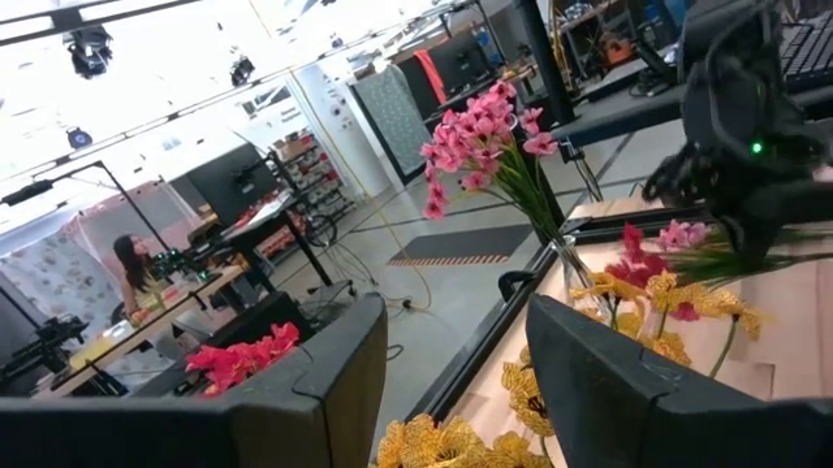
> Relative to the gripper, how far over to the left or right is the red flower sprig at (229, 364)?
It's 15.2 cm to the left.
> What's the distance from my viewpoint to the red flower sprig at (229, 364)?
31.2 cm or so.
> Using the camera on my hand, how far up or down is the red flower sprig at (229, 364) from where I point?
13.9 cm down in the tool frame.
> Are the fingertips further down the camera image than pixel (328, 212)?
Yes.
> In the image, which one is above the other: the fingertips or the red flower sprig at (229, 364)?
The fingertips appear above the red flower sprig at (229, 364) in the image.
